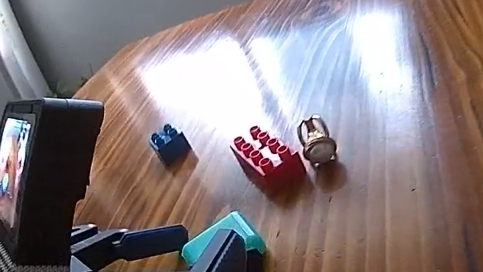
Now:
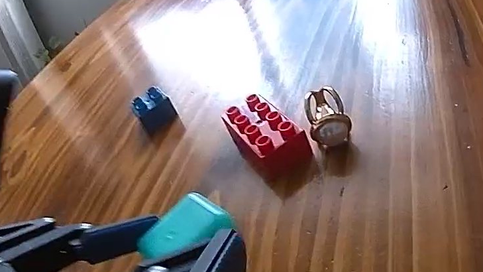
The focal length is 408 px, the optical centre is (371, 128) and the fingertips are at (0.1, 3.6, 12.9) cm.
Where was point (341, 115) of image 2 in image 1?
[327, 138]
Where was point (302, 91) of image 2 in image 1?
[297, 120]
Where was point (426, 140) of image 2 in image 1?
[398, 153]
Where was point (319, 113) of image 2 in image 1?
[310, 137]
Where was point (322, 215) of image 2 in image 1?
[313, 221]
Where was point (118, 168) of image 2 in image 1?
[139, 197]
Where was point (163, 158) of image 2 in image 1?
[180, 183]
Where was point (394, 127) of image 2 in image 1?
[372, 145]
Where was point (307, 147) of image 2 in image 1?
[301, 165]
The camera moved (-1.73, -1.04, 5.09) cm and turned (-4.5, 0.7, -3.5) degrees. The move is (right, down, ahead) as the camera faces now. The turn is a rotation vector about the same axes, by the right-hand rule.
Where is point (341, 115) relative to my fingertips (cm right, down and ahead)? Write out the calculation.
In image 1: (327, 138)
Lens distortion: small
With the camera's turn undone = (327, 138) rotated by (4.5, -0.7, 3.5) degrees = (322, 103)
Shift in x = 322 - 341 = -19 px
Pixels from centre = 322 - 371 = -49 px
Depth = (focal length * move right - pixels from centre * move ahead) / shift = (408 * (-1.73) - (-49) * 5.09) / (-19) = (-705.84 - (-249.41)) / (-19) = -456.43 / (-19) = 24.0 cm
Right of the camera = (x - centre x) * depth / focal length = (341 - 371) * 24.0 / 408 = -1.8 cm
Down from the camera = (y - centre y) * depth / focal length = (115 - 128) * 24.0 / 408 = -0.8 cm
Offset = (right, down, depth) - fingertips = (-1.8, -0.8, 24.0) - (0.1, 3.6, 12.9) = (-1.9, -4.4, 11.1) cm
Would closing now pinch that exact spot? no
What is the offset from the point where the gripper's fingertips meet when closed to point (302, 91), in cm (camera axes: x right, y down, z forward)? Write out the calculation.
In image 1: (297, 120)
Lens distortion: small
With the camera's turn undone = (297, 120) rotated by (4.5, -0.7, 3.5) degrees = (293, 83)
Shift in x = 293 - 302 = -9 px, too small to triangulate
Depth: about 30.6 cm
Right of the camera = (x - centre x) * depth / focal length = (302 - 371) * 30.6 / 408 = -5.2 cm
Down from the camera = (y - centre y) * depth / focal length = (91 - 128) * 30.6 / 408 = -2.8 cm
Offset = (right, down, depth) - fingertips = (-5.2, -2.8, 30.6) - (0.1, 3.6, 12.9) = (-5.3, -6.4, 17.7) cm
Would closing now pinch that exact spot? no
